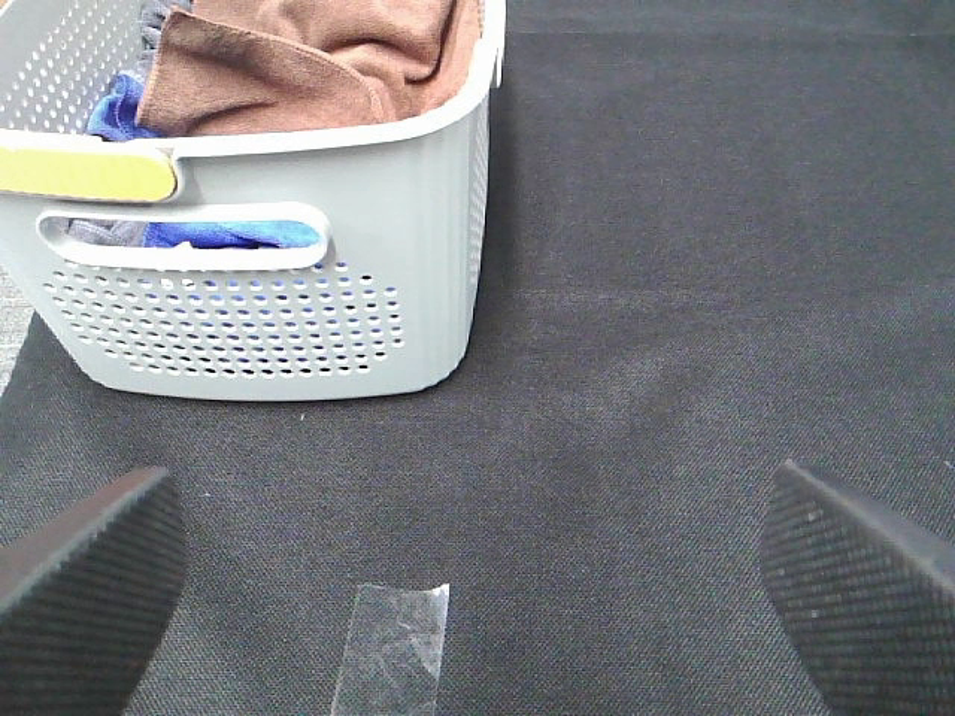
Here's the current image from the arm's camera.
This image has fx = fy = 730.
is the towel seen at (243,66) more right than the gripper fingers
(yes/no)
Answer: no
Where along the depth axis is the towel seen at (243,66), counting from the camera?
Answer: approximately 451 mm
